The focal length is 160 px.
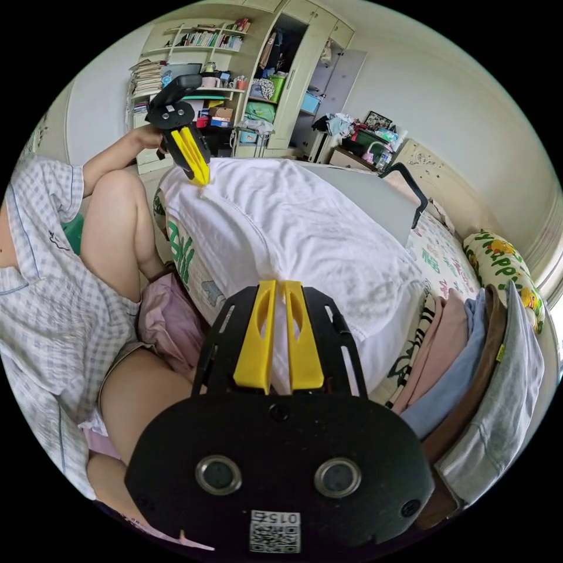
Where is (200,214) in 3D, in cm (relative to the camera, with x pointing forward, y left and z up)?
(26.3, 14.8, 12.7)

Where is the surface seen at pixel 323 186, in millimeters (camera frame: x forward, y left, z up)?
(412, -118, 280)

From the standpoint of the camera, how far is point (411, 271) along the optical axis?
0.348 m

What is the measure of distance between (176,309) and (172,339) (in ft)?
0.358

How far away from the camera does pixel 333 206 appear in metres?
0.379

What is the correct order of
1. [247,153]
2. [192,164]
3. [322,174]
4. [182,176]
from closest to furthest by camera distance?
[192,164] → [182,176] → [322,174] → [247,153]

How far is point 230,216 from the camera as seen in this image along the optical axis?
0.814 ft

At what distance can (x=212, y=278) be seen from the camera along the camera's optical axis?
0.928 feet

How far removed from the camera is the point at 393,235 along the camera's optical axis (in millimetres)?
433

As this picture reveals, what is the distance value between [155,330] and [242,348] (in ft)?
1.615

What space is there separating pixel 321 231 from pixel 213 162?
377 mm

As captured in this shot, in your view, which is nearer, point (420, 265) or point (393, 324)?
point (393, 324)

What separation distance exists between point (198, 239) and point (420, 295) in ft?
1.690

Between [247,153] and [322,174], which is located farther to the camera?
[247,153]

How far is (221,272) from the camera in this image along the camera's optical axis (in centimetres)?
26.4

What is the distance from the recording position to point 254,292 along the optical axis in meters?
0.106

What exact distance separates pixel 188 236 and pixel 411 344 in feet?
1.632

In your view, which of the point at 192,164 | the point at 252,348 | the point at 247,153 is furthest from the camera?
the point at 247,153

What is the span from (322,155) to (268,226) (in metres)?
2.412

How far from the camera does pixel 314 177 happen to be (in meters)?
0.422

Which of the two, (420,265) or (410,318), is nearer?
(410,318)

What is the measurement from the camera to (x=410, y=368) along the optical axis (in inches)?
8.11

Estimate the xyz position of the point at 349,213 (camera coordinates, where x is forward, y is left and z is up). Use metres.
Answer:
(0.391, -0.178, 0.189)
